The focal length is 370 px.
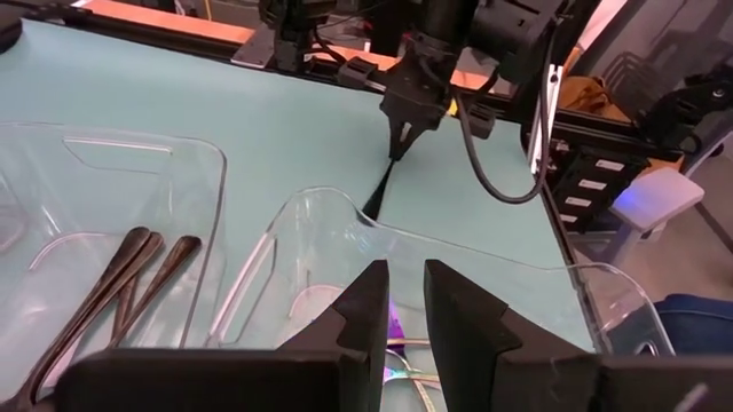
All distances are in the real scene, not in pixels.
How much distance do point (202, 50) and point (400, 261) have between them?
447 millimetres

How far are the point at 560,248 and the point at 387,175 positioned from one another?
0.21 meters

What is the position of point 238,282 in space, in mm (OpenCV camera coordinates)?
(-73, 40, 206)

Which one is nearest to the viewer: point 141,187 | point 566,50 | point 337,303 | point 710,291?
point 337,303

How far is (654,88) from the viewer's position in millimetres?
944

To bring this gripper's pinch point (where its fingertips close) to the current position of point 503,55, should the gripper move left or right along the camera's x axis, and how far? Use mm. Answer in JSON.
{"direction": "right", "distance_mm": 111}

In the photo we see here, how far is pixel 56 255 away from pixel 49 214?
46 millimetres

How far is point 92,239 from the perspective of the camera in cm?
32.0

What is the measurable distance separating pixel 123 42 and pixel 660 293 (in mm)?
1908

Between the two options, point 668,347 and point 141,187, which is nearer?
point 668,347

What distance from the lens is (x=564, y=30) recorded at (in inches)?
18.54

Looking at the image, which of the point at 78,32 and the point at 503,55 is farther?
the point at 78,32

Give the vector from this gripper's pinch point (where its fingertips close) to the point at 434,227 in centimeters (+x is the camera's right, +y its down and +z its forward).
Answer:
(6.1, 0.0, 29.7)

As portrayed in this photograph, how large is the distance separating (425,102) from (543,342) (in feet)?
1.06

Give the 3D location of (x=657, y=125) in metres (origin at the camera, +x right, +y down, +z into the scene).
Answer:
(0.458, -0.135, 0.583)

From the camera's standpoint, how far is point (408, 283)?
349 millimetres

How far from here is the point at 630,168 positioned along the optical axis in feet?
1.99

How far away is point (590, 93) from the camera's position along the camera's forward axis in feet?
3.33

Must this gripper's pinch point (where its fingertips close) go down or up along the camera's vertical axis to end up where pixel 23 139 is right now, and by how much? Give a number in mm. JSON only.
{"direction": "up", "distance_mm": 70}

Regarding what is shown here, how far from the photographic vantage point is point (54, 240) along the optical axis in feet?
1.03

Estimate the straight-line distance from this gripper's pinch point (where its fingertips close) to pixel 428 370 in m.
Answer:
0.21

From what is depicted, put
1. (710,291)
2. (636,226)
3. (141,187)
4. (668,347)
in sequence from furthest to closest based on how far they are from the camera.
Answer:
(710,291) → (636,226) → (141,187) → (668,347)

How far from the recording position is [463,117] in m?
0.41

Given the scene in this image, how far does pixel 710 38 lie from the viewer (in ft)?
2.84

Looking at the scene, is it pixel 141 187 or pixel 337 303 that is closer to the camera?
pixel 337 303

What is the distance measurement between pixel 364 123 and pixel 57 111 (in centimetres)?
36.7

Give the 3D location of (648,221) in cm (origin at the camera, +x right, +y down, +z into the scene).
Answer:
(51.3, 2.1, 67.5)
